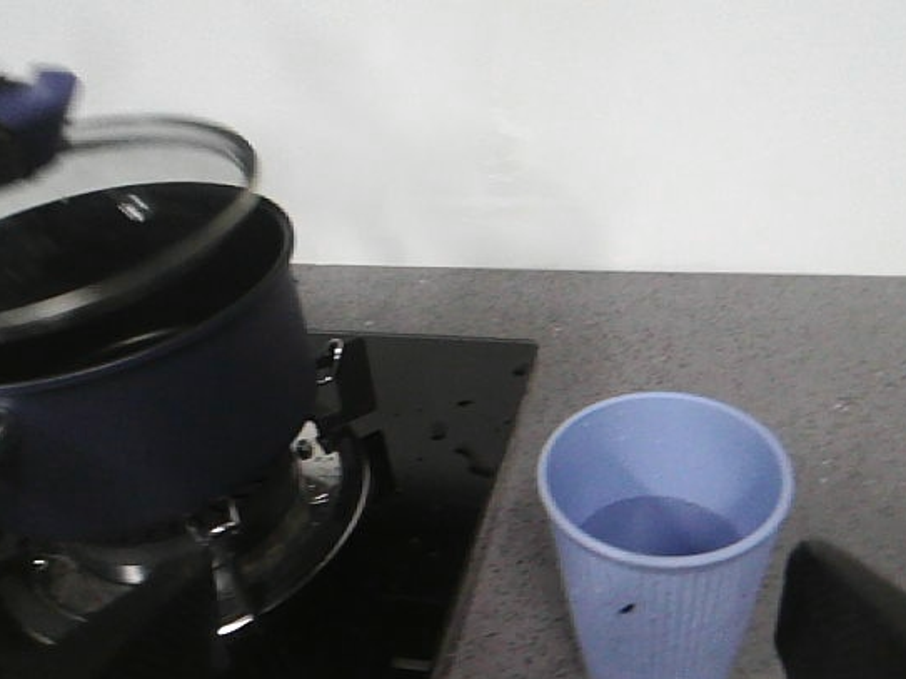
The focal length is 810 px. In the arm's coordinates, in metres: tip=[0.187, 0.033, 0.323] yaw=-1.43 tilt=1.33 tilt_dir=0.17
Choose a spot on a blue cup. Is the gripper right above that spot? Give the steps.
Blue cup: pixel (666, 487)
Where the gripper would land: below the picture
Gap right in the picture: about 0.049 m
Gap up in the picture: about 0.162 m
Picture right, in the arm's axes = (cos(yaw), sin(yaw)) = (cos(-1.43), sin(-1.43)) = (0.140, -0.990)
Picture up, in the arm's axes = (-sin(yaw), cos(yaw)) = (0.990, 0.140)
Move = gap right * picture right + gap up * picture up = 0.049 * (0.140, -0.990) + 0.162 * (0.990, 0.140) = (0.167, -0.026) m
Target = tip + move = (0.187, 0.033) + (0.167, -0.026) = (0.354, 0.007) m
Length of the move = sqrt(0.167^2 + (-0.026)^2) = 0.169 m
Lined up (within 0.02 m)? 0.169 >= 0.02, so no
